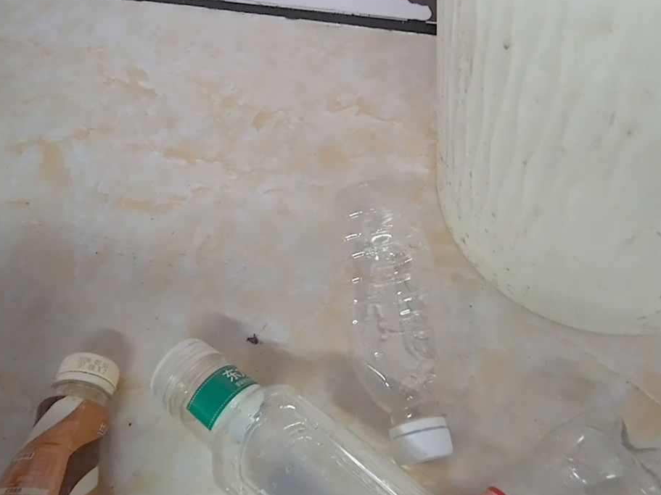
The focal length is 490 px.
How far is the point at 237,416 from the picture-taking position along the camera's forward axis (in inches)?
9.51

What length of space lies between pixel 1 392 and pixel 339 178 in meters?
0.26

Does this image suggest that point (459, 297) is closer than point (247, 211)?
Yes

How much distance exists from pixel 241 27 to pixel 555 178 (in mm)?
365

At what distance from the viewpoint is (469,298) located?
311 millimetres

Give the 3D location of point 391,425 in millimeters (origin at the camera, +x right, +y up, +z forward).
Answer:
(36, -98, 278)

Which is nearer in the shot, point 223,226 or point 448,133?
point 448,133

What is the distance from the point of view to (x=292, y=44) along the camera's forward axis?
45.5 cm

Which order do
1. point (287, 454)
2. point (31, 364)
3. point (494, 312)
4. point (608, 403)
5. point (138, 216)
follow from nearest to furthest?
1. point (287, 454)
2. point (608, 403)
3. point (494, 312)
4. point (31, 364)
5. point (138, 216)

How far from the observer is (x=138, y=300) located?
343mm

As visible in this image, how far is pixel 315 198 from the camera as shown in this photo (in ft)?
1.20

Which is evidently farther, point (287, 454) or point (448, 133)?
point (448, 133)

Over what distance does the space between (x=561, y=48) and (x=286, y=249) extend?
225 millimetres

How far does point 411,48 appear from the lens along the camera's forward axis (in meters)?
0.43

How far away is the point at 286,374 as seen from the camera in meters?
0.30

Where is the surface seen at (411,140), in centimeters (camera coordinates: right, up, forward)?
(6.3, 7.7, 38.3)

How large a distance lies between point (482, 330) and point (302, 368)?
0.376 feet

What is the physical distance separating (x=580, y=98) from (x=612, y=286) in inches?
4.45

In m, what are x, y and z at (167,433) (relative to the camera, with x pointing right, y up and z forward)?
(-0.098, -0.106, 0.294)

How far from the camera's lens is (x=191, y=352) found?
270 millimetres

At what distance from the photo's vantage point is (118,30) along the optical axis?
0.50 meters

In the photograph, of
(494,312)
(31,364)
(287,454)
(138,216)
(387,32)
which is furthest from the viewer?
(387,32)

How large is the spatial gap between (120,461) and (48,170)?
0.788 ft
